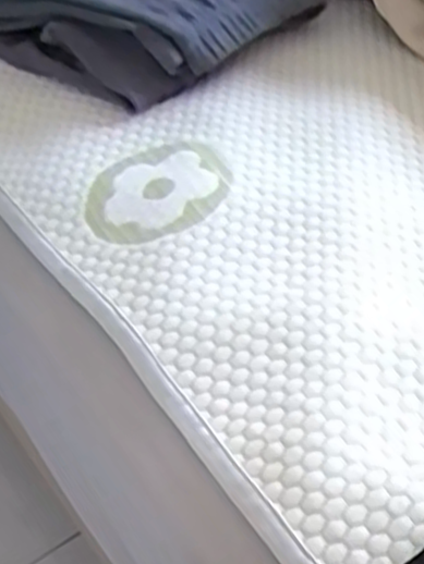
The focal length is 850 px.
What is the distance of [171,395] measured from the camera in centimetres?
46.3

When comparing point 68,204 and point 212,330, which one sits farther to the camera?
point 68,204

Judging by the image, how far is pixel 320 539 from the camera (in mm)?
390

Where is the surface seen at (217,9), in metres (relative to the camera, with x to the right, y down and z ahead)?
(0.005, -0.200, 0.654)

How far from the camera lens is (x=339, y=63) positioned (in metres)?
0.699

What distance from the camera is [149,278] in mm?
523

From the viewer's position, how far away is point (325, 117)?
0.633 metres

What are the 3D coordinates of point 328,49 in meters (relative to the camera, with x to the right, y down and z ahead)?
(0.096, -0.188, 0.715)

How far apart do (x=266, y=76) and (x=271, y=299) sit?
25.2 centimetres

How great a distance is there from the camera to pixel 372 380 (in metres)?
0.452

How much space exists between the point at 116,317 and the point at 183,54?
22.8cm

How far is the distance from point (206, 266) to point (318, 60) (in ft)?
0.857

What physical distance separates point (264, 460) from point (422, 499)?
0.266ft

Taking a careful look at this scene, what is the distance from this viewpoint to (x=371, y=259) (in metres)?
0.521

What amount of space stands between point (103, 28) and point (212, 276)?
0.216 m

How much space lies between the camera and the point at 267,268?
20.58 inches

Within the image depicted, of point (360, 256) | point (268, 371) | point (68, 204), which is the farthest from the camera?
point (68, 204)

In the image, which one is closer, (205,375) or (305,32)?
(205,375)

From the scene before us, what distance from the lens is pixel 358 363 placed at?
1.505 ft

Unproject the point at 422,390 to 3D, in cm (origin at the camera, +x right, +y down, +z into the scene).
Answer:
(11.4, 5.9, 45.1)

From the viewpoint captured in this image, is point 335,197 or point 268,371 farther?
point 335,197

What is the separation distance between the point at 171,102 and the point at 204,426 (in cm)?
29.1

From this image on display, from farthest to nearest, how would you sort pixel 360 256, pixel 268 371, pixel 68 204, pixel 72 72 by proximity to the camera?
1. pixel 72 72
2. pixel 68 204
3. pixel 360 256
4. pixel 268 371
